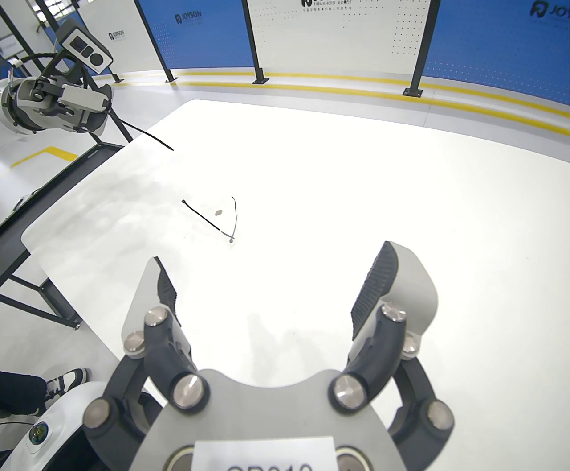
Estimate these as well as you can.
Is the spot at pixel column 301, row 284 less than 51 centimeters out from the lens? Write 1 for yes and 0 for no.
1

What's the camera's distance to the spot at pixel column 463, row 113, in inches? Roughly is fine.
55 inches

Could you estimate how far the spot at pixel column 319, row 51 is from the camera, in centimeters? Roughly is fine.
156 centimeters

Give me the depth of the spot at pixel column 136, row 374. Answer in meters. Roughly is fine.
0.07 meters

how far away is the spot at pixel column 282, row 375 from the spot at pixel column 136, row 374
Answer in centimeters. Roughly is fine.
18 centimeters

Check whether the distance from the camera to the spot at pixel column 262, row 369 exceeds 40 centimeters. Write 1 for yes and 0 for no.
0

